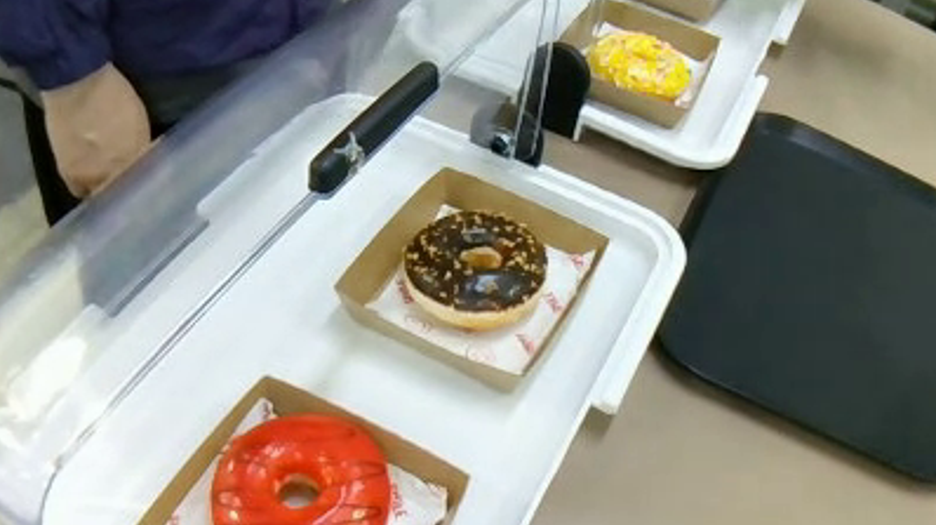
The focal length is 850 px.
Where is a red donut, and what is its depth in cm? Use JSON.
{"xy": [321, 457], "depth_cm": 43.0}
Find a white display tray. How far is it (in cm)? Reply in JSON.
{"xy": [278, 323], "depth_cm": 52.3}
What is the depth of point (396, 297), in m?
0.545
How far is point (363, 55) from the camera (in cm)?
40.4
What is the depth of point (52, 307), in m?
0.304
